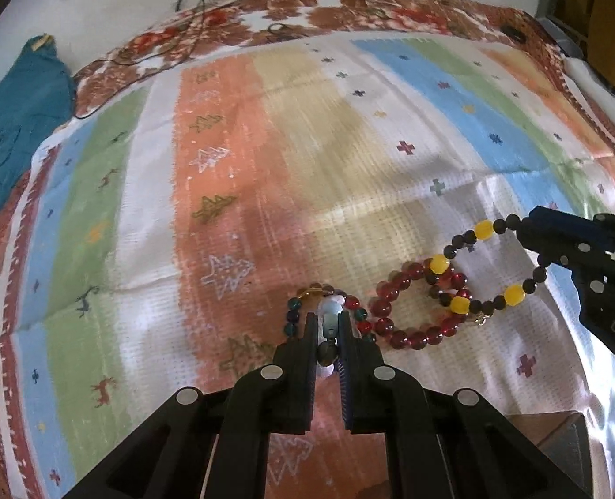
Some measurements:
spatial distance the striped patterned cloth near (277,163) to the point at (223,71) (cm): 26
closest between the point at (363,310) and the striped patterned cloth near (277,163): point at (363,310)
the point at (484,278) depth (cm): 18
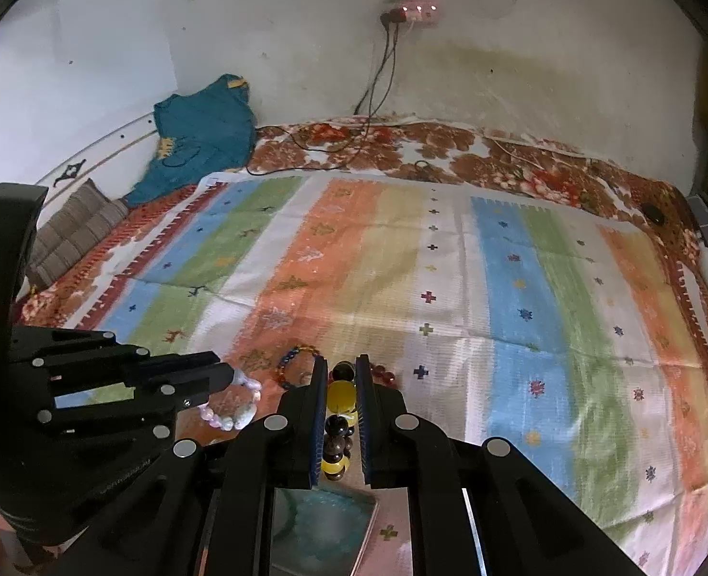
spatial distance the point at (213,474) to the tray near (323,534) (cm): 20
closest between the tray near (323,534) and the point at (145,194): tray near (323,534)
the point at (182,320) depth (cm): 37
